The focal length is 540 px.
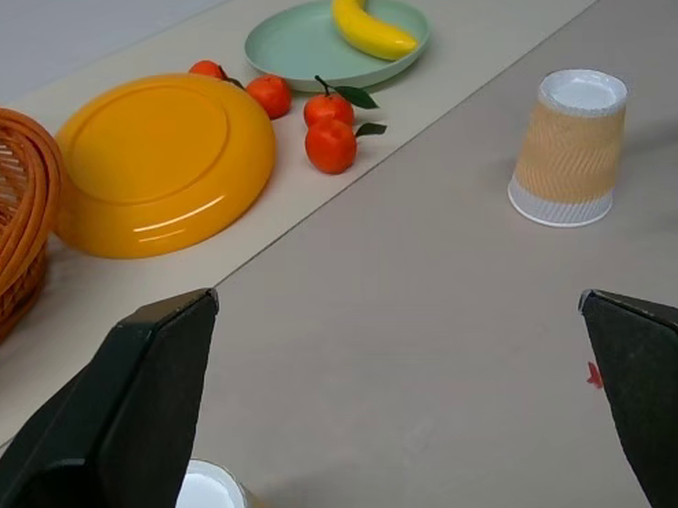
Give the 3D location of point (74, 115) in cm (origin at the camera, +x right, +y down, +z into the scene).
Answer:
(-21.7, -11.3, 45.0)

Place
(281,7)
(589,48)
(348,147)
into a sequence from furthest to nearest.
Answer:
(281,7), (589,48), (348,147)

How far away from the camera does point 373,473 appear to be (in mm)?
262

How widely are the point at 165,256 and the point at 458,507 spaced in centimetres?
25.9

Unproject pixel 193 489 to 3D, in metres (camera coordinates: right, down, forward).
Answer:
(-0.049, 0.080, 0.181)

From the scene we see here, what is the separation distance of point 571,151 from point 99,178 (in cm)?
33.0

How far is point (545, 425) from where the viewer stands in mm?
268

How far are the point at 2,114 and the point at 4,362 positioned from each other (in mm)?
181

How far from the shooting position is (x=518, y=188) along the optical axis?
1.228 ft

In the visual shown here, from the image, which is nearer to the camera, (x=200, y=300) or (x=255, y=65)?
(x=200, y=300)

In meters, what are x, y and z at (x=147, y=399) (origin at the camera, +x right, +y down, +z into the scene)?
(-0.025, 0.019, 0.070)

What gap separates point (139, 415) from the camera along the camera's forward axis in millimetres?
68

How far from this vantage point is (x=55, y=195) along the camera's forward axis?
1.124ft

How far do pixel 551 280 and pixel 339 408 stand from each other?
15.5 cm

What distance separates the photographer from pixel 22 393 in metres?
0.321

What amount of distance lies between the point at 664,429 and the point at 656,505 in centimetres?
1.2

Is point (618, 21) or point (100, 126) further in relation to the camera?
point (618, 21)

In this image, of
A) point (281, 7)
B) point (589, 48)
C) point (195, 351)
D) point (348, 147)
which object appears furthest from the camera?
point (281, 7)

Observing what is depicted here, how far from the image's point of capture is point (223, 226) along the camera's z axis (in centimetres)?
40.0

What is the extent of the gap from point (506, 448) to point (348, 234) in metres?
0.181

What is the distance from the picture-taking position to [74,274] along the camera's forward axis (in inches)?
15.25

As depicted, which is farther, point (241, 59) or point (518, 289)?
point (241, 59)

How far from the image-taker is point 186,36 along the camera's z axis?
0.668 meters
